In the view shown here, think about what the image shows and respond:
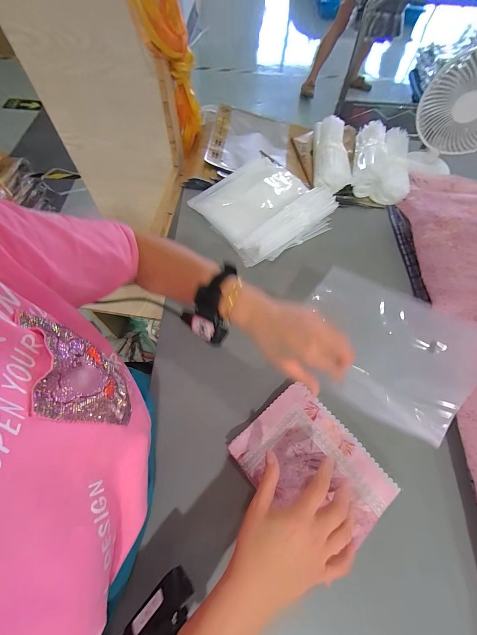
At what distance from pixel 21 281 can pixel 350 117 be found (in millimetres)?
1454

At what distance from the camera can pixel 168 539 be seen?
0.346m

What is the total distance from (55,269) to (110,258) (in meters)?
0.062

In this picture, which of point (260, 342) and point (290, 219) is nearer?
point (260, 342)

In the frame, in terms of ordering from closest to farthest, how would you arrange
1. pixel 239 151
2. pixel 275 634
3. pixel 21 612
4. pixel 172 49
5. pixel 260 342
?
pixel 21 612
pixel 260 342
pixel 172 49
pixel 275 634
pixel 239 151

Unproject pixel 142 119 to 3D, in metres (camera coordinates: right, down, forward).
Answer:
(-0.237, -0.488, 0.641)

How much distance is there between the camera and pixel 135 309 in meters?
0.859

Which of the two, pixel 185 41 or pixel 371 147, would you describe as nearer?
pixel 185 41

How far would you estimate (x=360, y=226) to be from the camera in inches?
27.41

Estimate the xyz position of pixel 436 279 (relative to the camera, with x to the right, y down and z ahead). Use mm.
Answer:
(386, -73, 509)

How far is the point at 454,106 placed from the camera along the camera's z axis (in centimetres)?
53.7

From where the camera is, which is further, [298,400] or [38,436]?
[298,400]

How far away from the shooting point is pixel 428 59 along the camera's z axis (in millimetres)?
1770

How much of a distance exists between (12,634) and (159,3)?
0.740 m

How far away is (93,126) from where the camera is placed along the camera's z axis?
2.199ft

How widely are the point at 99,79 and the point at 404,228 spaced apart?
2.441 ft

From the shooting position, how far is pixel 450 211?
0.561 meters

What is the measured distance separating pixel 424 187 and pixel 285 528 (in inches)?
31.45

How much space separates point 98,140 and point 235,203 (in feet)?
1.407

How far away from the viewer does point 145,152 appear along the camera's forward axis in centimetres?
72.3

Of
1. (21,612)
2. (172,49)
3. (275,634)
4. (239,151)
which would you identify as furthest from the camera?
(239,151)

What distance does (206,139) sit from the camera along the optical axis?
2.249 ft

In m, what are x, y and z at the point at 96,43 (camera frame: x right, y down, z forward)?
(-0.270, -0.522, 0.496)
